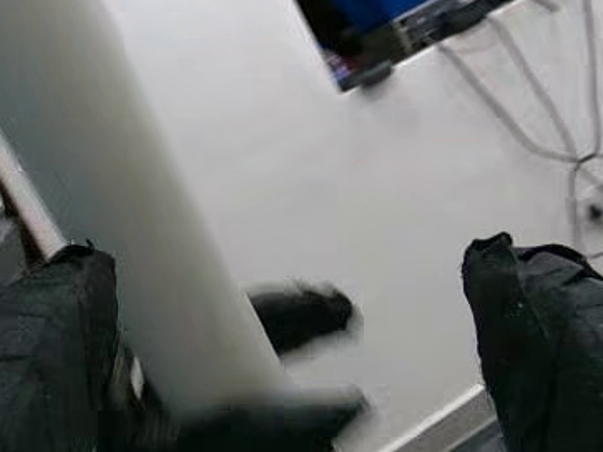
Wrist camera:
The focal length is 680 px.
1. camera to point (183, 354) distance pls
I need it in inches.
7.2
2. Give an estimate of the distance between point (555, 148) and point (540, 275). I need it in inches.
50.1
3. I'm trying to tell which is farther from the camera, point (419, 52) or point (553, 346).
point (419, 52)
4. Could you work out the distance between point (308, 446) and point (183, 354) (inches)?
1.6
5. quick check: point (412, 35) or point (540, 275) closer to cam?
point (540, 275)
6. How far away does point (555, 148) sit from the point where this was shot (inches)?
50.2
